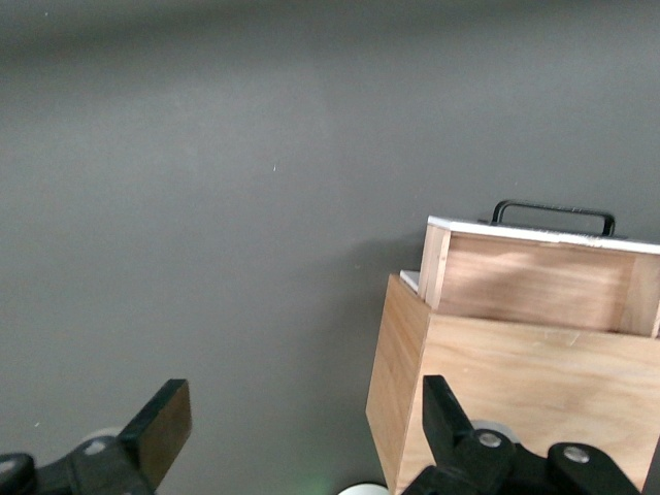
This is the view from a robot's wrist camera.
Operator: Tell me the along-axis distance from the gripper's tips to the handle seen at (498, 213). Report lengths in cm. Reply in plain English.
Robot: The approach depth from the fingertips to the handle seen at (498, 213) is about 36 cm.
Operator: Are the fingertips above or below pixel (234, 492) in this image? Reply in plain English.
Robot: The fingertips appear above pixel (234, 492) in the image.
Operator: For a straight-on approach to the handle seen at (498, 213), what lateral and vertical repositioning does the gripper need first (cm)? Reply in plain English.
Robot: To aim the arm at the handle seen at (498, 213), jog it 22 cm right and 8 cm up.
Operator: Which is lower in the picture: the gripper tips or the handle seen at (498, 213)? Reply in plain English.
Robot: The gripper tips are lower in the picture.
